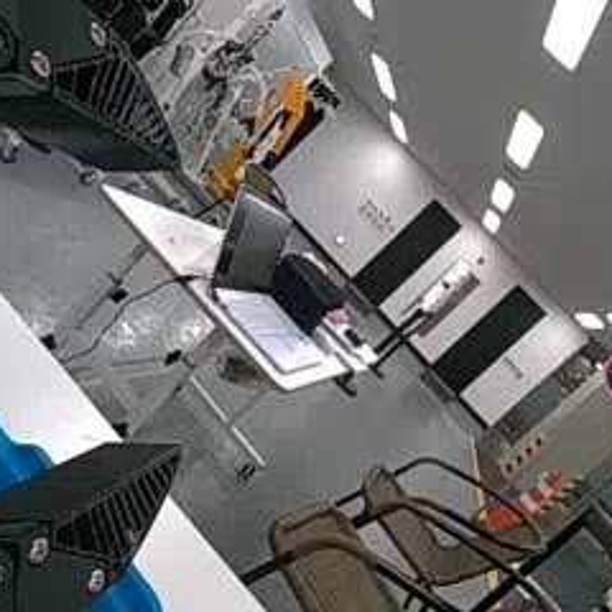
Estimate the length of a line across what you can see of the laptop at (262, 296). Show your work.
Real size ≈ 39.0 cm
Endpoints: (237, 194), (281, 369)
Size in pixels = √((281 − 237)² + (369 − 194)²) = 180 px
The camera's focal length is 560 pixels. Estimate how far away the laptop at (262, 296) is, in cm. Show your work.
Distance = focal length × real size ÷ size in pixels = 560 × 39.0 ÷ 180 = 121.3 cm
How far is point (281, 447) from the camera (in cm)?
285.5
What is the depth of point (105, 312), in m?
2.52
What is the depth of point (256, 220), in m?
1.28
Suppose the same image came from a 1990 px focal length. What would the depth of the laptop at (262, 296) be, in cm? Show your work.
Distance = focal length × real size ÷ size in pixels = 1990 × 39.0 ÷ 180 = 431.2 cm
